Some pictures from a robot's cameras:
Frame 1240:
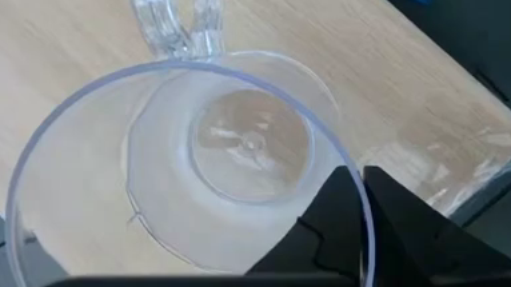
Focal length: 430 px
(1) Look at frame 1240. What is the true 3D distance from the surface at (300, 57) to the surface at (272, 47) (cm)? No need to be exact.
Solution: 1 cm
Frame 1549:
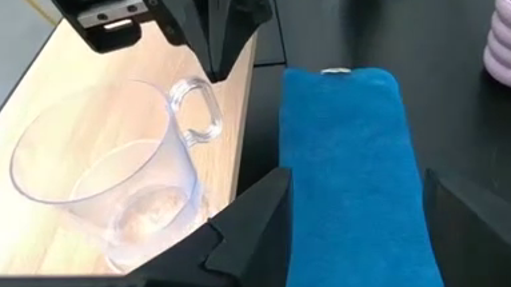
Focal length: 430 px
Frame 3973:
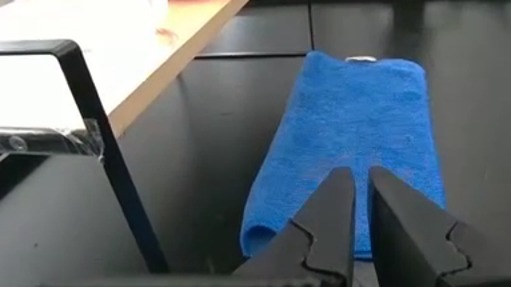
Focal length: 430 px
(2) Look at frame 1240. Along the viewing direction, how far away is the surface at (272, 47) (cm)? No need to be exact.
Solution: 16 cm
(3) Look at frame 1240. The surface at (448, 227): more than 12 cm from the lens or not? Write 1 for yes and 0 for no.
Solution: 0
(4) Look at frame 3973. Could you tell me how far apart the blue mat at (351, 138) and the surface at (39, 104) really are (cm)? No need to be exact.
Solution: 26 cm
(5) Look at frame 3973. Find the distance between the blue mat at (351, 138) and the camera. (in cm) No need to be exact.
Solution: 38 cm
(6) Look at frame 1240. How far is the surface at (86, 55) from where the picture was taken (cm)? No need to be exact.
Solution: 19 cm
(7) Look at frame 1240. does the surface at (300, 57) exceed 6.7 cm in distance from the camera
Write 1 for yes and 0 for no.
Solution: 1
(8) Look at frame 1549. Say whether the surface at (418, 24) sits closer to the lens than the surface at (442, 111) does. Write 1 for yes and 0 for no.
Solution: 0
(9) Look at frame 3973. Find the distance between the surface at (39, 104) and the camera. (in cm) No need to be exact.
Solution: 18 cm
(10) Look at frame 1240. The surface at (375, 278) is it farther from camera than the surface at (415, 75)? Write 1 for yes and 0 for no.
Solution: 0
